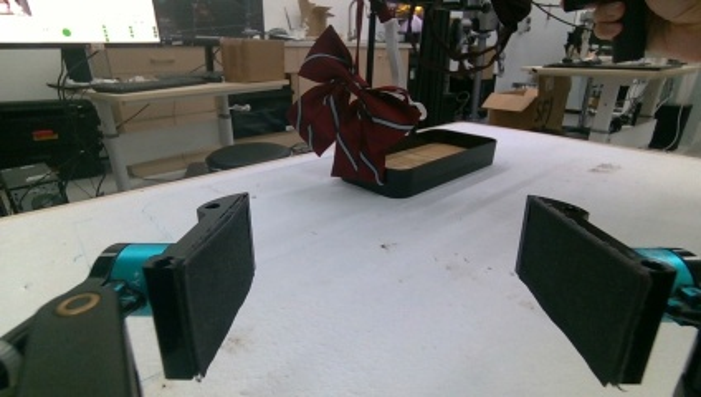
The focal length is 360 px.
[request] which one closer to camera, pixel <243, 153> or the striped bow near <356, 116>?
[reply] The striped bow near <356, 116>.
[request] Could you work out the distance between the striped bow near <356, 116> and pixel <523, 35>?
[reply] 393 centimetres.
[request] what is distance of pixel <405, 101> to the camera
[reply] 33 centimetres.
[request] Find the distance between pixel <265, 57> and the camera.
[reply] 160 centimetres.
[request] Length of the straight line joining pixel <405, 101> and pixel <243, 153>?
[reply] 112 centimetres.
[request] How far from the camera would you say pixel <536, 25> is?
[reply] 345 centimetres.
